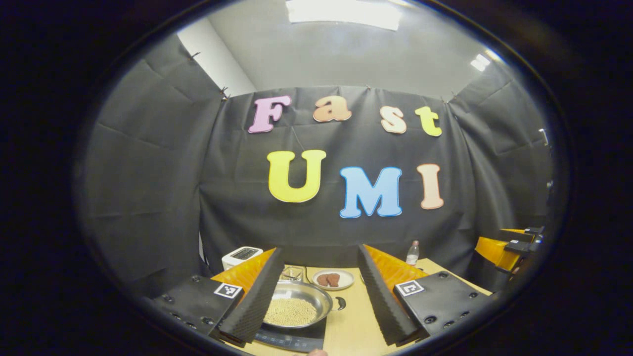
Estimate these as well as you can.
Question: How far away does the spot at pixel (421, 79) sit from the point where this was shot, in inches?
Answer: 61.1 in

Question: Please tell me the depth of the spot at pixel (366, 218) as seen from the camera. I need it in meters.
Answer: 0.876 m

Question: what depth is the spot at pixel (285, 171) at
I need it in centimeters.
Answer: 94.5 cm

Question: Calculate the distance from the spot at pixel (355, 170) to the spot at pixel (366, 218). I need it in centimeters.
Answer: 33.1 cm

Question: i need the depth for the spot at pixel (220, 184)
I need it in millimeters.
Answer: 938 mm

